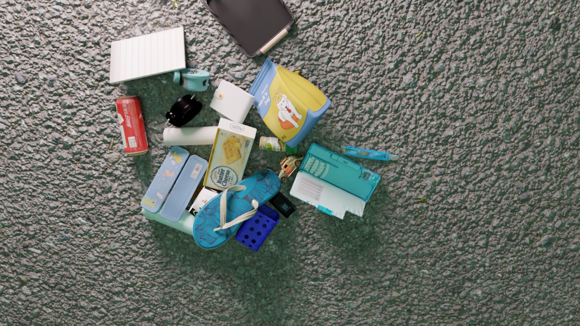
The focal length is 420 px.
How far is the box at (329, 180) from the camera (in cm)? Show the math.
Edge pixels: (299, 167), (368, 200)
Real size across the line of sight ≈ 22.5 cm
Size in pixels = √((368 - 299)² + (200 - 167)²) = 76 px
Distance from the camera = focal length · real size / size in pixels = 420 · 22.5 / 76 = 124.3 cm
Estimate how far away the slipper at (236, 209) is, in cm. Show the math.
Edge pixels: (195, 242), (271, 170)
Real size across the line of sight ≈ 28.7 cm
Size in pixels = √((271 - 195)² + (242 - 170)²) = 105 px
Distance from the camera = focal length · real size / size in pixels = 420 · 28.7 / 105 = 114.8 cm
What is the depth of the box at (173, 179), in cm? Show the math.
Edge pixels: (181, 147), (143, 214)
Real size across the line of sight ≈ 22.5 cm
Size in pixels = √((181 - 143)² + (214 - 147)²) = 77 px
Distance from the camera = focal length · real size / size in pixels = 420 · 22.5 / 77 = 122.7 cm
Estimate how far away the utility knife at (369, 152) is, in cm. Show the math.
Edge pixels: (340, 149), (398, 159)
Real size across the line of sight ≈ 17.0 cm
Size in pixels = √((398 - 340)² + (159 - 149)²) = 59 px
Distance from the camera = focal length · real size / size in pixels = 420 · 17.0 / 59 = 121.0 cm
